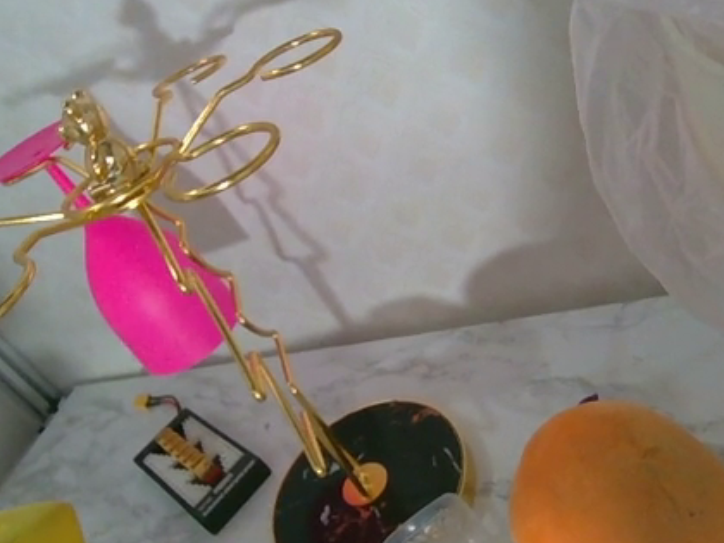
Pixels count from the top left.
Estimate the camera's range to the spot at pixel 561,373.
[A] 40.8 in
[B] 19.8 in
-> [B]
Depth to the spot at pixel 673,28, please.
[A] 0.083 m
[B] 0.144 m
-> [B]
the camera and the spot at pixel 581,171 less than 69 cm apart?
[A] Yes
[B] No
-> [A]
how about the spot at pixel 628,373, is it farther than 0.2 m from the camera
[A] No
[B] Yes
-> [B]
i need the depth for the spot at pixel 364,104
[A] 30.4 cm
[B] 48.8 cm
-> [B]
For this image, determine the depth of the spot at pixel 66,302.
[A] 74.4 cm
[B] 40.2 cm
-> [A]
